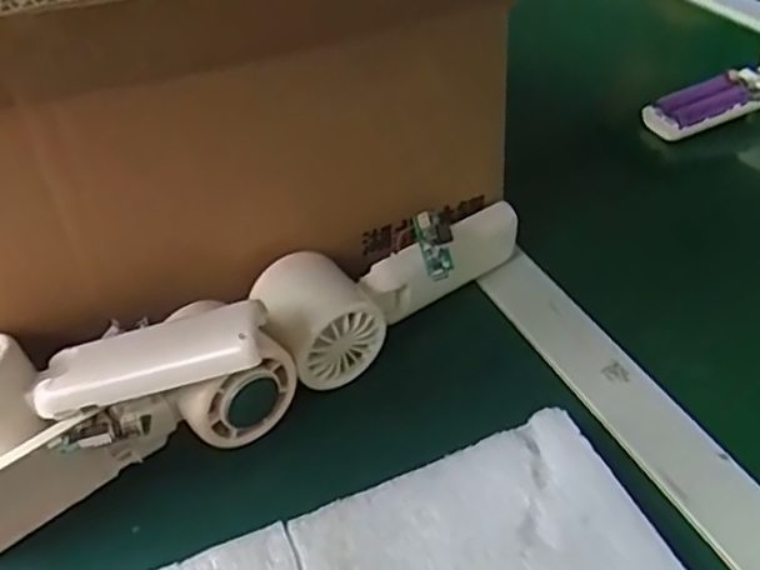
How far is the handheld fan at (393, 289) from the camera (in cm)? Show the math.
Endpoints: (292, 357), (510, 204)
True size ≈ 15.0 cm
Size in pixels = √((510 − 292)² + (357 − 204)²) = 266 px
Focal length ≈ 780 px
Distance from the camera = focal length × true size ÷ size in pixels = 780 × 15.0 ÷ 266 = 44.0 cm
